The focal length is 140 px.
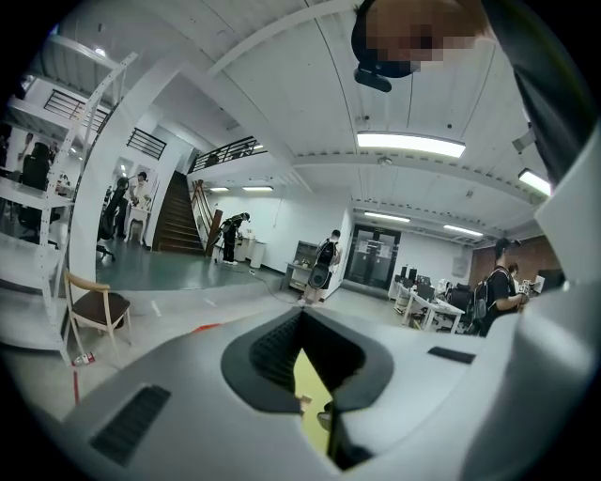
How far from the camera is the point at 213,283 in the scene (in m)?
1.872

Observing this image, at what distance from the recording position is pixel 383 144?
47.70 inches

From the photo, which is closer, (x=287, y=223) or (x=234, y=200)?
(x=287, y=223)

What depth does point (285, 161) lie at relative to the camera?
2405 mm

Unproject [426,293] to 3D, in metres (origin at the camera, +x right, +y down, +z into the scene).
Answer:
(2.178, 0.922, 1.871)

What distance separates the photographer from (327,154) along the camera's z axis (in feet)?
7.349

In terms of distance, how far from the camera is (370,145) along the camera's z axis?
1.299 metres

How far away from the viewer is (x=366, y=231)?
17.068 ft

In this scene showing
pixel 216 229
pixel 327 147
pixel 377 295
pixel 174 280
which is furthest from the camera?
pixel 377 295

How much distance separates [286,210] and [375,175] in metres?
2.416

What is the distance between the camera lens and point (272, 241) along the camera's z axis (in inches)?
155.63

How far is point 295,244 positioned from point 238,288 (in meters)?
1.896

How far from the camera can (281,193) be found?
4.113m

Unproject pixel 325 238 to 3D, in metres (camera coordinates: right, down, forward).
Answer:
(0.606, -0.049, 3.382)

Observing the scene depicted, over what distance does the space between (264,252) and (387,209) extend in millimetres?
3679

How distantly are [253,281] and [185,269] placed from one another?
1204 millimetres

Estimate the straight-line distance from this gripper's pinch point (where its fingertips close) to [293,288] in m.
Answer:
3.618

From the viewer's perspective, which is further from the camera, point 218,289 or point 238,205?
point 238,205

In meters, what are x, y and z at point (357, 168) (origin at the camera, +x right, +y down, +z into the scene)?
(1.089, -1.371, 2.430)

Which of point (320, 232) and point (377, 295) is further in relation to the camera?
point (377, 295)

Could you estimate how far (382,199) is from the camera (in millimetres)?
3310

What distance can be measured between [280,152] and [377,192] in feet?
7.785

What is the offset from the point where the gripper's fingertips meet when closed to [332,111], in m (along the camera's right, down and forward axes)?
(0.391, -1.635, 1.244)

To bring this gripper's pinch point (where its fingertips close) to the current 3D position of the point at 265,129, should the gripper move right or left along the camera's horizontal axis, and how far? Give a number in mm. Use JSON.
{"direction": "left", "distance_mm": 537}

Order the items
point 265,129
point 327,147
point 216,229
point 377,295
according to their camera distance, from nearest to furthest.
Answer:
point 265,129 → point 327,147 → point 216,229 → point 377,295

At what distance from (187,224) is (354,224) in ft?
18.501

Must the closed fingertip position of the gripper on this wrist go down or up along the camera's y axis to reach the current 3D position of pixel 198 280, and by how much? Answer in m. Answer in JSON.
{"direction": "down", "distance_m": 0.532}
